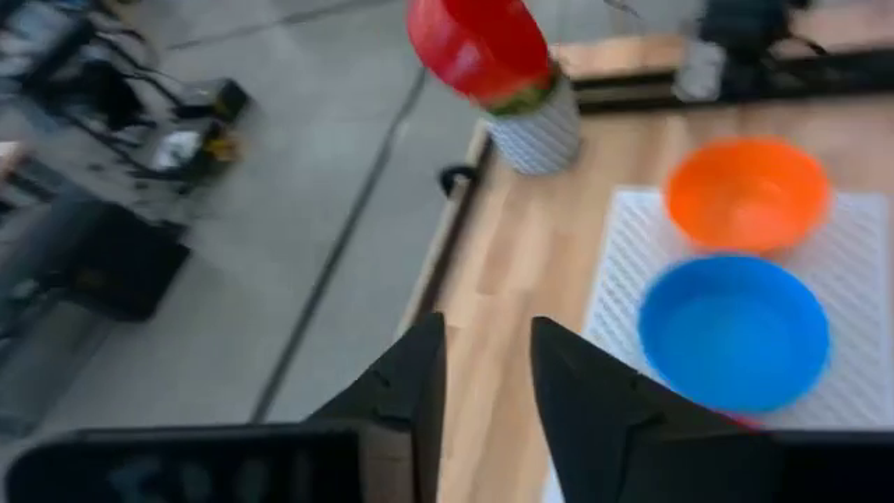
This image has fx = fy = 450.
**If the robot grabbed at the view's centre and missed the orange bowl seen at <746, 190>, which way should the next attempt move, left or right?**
right

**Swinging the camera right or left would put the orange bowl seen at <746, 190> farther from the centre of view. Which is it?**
left

